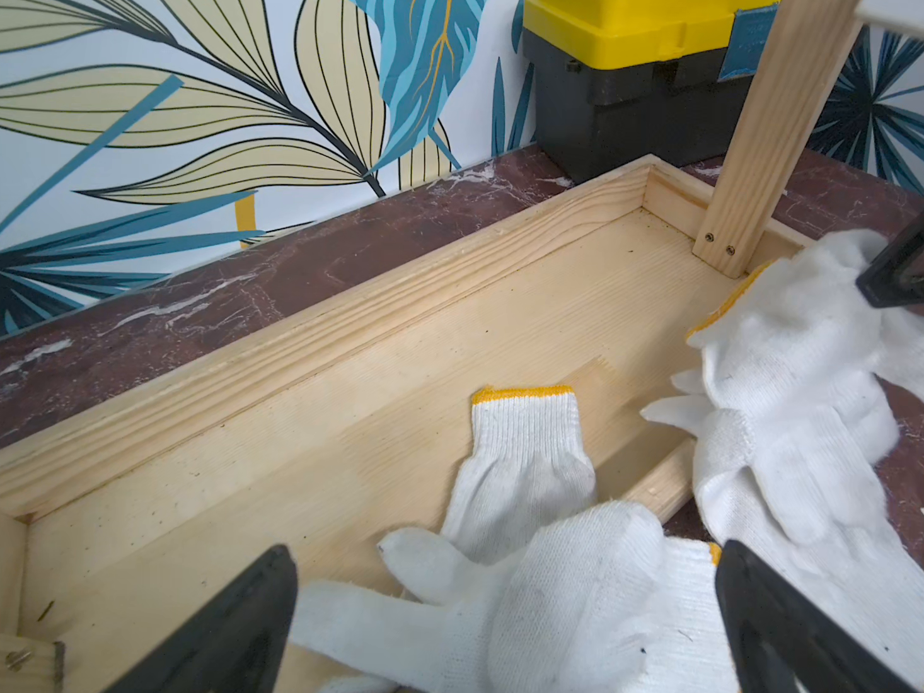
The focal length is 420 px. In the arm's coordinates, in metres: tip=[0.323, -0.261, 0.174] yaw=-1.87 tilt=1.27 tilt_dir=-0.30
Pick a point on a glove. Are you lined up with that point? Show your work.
Glove: at (540, 623)
Going straight down, the gripper lands at: (502, 649)
Offset right in the image: about 0.015 m
Offset up in the image: about 0.007 m
Image right, in the arm's axes = (cos(yaw), sin(yaw)) = (cos(-1.87), sin(-1.87)) = (-0.295, -0.956)
Image up, in the arm's axes = (-sin(yaw), cos(yaw)) = (0.956, -0.295)
Move = offset right * image right + offset up * image up = 0.015 * (-0.295, -0.956) + 0.007 * (0.956, -0.295) = (0.002, -0.016) m
New position = tip + move = (0.323, -0.261) + (0.002, -0.016) = (0.325, -0.277) m
Distance to move = sqrt(0.002^2 + (-0.016)^2) = 0.016 m
Lined up (within 0.02 m)? 0.016 < 0.02, so yes
